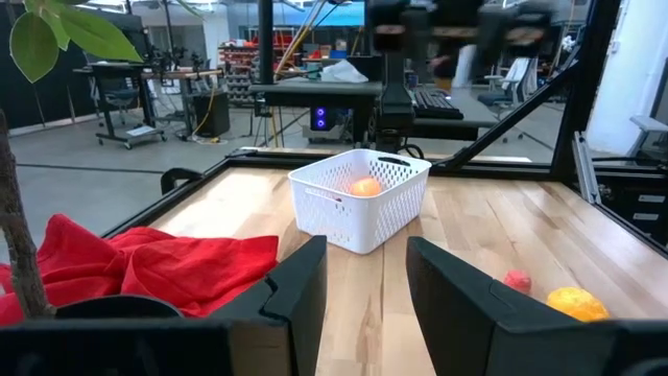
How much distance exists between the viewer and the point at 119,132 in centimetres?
371.8

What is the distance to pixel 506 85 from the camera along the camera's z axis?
4.34 metres

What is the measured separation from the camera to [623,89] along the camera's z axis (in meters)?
3.17

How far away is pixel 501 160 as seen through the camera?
76.5cm

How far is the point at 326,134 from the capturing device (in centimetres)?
351.1

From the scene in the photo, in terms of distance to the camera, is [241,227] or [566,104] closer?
[241,227]

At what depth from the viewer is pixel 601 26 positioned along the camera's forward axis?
58.3 cm

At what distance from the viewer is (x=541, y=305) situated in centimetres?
6.3

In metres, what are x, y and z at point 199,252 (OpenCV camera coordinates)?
(-0.163, 0.072, 0.400)

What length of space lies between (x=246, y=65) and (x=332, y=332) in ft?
15.41

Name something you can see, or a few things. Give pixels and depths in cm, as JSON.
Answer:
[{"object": "tupperware", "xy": [359, 198], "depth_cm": 40.3}]

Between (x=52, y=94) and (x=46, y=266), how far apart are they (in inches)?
185.06

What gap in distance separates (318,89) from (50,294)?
0.90m

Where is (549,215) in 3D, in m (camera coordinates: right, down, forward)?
(0.347, 0.040, 0.548)

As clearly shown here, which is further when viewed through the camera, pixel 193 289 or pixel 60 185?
pixel 60 185

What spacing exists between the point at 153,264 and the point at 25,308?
22.1 cm

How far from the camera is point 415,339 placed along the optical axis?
314 millimetres

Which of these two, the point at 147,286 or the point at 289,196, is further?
the point at 289,196
